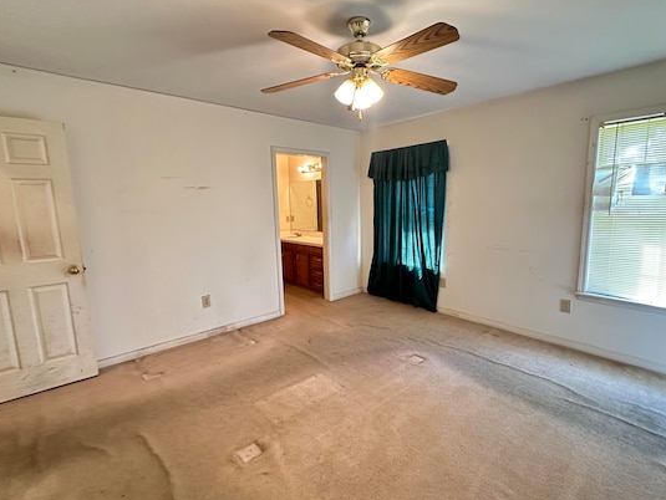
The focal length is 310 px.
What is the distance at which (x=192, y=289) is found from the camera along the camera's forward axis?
126 inches

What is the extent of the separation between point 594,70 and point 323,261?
342cm

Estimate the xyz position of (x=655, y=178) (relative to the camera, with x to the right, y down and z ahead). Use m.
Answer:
(2.48, -0.55, 2.27)

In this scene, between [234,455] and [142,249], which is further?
[142,249]

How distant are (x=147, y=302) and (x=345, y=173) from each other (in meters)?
2.75

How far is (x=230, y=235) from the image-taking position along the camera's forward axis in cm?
340

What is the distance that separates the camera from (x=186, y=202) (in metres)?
3.08

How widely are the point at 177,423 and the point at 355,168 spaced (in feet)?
11.5

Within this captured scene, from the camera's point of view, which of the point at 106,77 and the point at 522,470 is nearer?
the point at 522,470

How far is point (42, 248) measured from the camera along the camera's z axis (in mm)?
2392

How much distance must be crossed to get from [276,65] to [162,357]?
104 inches

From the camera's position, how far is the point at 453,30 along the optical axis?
4.22 feet

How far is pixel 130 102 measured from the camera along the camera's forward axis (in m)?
2.72

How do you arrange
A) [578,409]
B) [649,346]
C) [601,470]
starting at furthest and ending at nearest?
[649,346], [578,409], [601,470]

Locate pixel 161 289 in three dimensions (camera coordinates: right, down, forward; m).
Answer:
(-1.58, 0.36, 3.03)

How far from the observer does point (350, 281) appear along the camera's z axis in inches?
181

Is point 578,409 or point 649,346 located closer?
point 578,409

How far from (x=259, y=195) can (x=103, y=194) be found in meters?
1.37

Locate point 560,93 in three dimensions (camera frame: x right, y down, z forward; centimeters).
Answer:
(201, -137, 263)

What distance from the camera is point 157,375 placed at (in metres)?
2.64

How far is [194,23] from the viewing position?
1745 millimetres

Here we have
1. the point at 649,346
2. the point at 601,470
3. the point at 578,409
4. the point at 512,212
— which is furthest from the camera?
the point at 512,212

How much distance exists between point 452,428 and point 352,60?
224 cm
